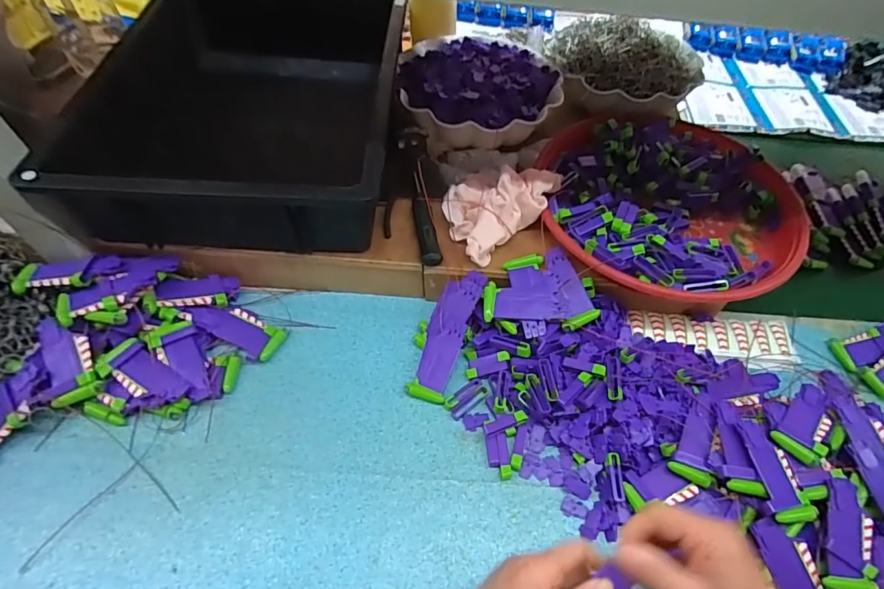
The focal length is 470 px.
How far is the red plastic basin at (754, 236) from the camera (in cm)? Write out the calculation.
Edges: (540, 217), (809, 217)
Real size ≈ 33.2 cm
Apparent size = 809 - 540 = 269 px
Distance = focal length · real size / apparent size = 470 · 33.2 / 269 = 58.0 cm
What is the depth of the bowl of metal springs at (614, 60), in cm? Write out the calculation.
Edges: (549, 58), (702, 60)
Real size ≈ 22.1 cm
Apparent size = √((702 - 549)² + (60 - 58)²) = 153 px
Distance = focal length · real size / apparent size = 470 · 22.1 / 153 = 67.9 cm
